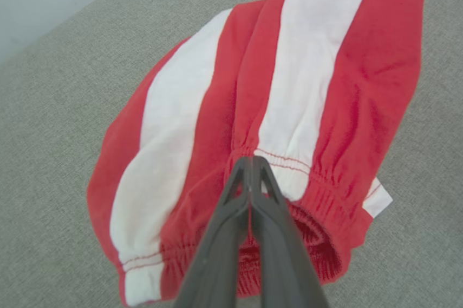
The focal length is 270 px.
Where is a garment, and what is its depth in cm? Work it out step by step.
Position in the image: (285, 85)
Endpoints: (100, 157), (400, 122)
Apparent span = sqrt((400 - 100)^2 + (157 - 122)^2) = 302 px
Physical span: about 14.1 cm
Depth = focal length * physical span / apparent span = 270 * 14.1 / 302 = 12.6 cm
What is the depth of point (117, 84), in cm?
21.1
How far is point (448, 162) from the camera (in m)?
0.173
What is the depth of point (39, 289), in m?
0.146
